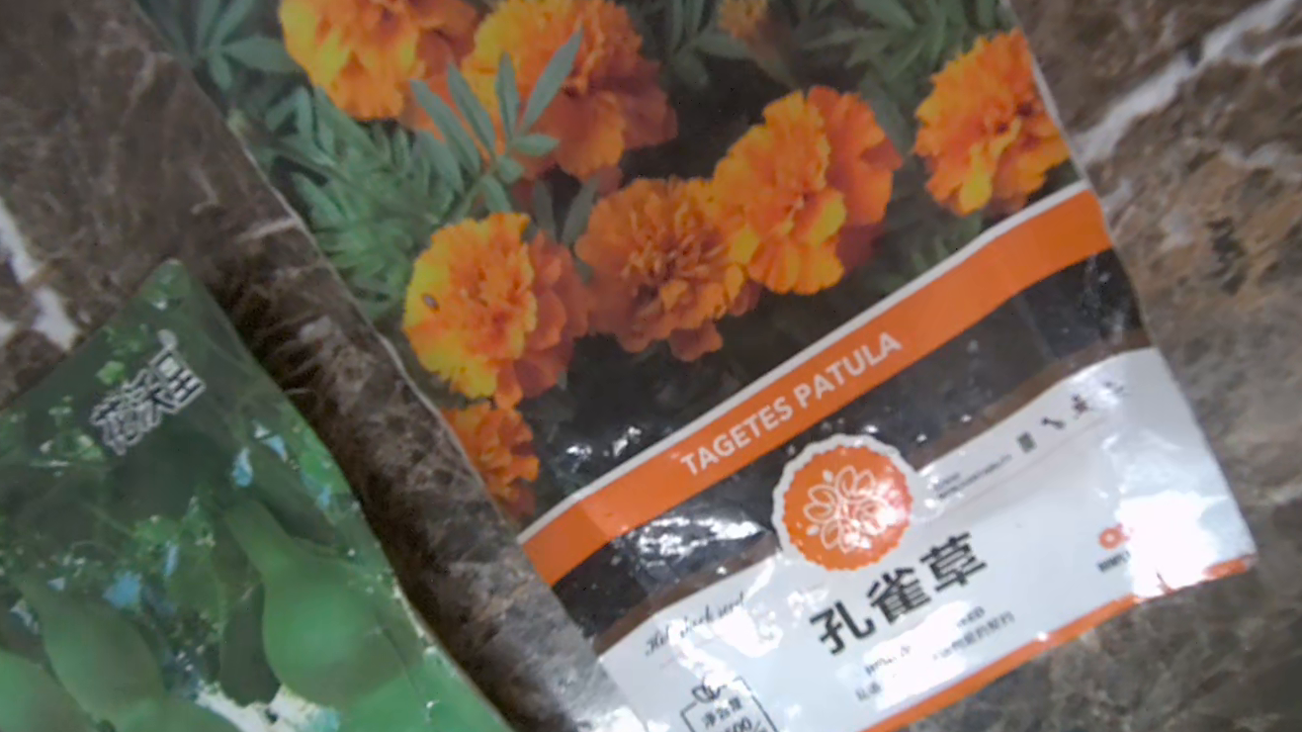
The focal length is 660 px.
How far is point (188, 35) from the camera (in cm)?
10.9
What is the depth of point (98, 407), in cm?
12.8
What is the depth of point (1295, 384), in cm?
11.1
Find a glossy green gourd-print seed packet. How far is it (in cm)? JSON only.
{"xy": [137, 571], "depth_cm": 13.6}
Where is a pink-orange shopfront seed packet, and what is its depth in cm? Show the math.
Location: (626, 84)
Edges: (409, 369), (1031, 63)
Size in the image = √((1031 - 409)² + (369 - 63)²) = 693 px
Real size ≈ 11.1 cm
Distance = focal length · real size / size in the image = 660 · 11.1 / 693 = 10.6 cm
